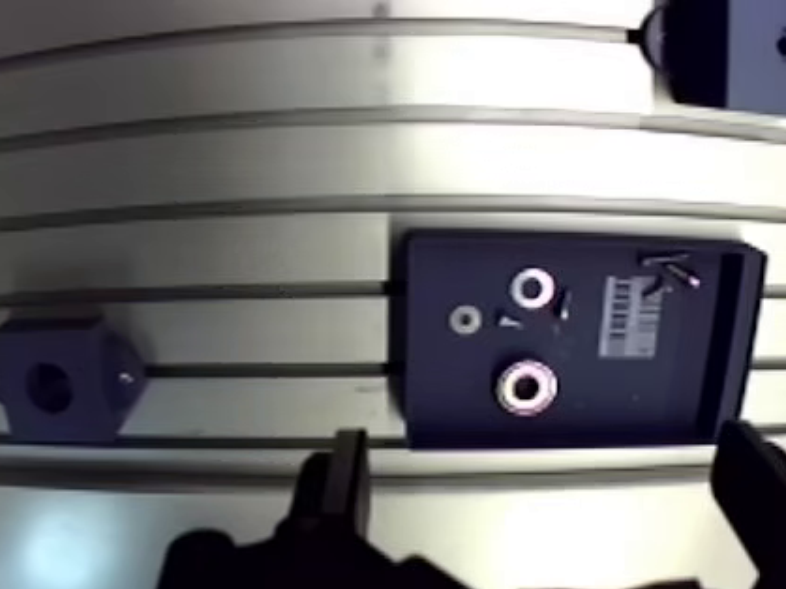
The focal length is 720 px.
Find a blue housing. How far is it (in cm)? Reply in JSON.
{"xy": [51, 381], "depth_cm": 41.7}
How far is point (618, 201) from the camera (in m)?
0.404
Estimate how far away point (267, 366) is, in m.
0.437
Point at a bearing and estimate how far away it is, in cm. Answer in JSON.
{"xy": [528, 389], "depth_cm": 43.1}
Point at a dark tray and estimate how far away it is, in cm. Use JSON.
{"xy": [698, 366], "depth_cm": 43.1}
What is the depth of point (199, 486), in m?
0.450
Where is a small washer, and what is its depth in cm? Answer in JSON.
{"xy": [464, 323], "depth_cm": 41.5}
